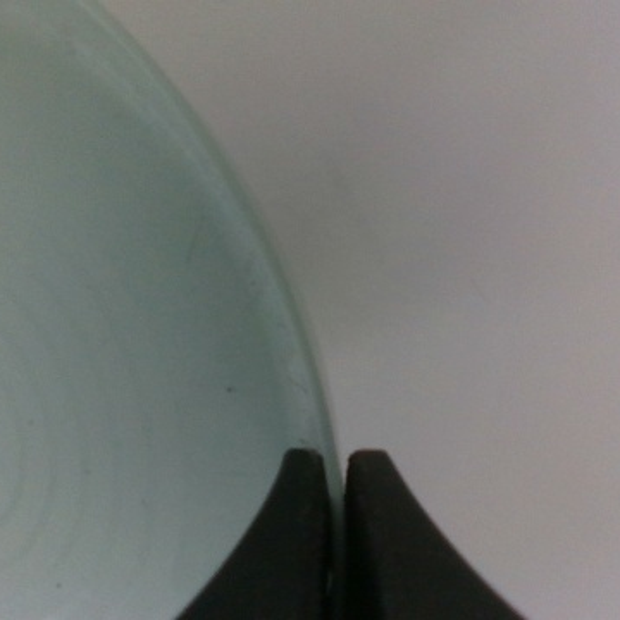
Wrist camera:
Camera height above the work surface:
23.9 centimeters
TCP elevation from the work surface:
12.3 centimeters
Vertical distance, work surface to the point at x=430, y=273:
0.0 centimeters
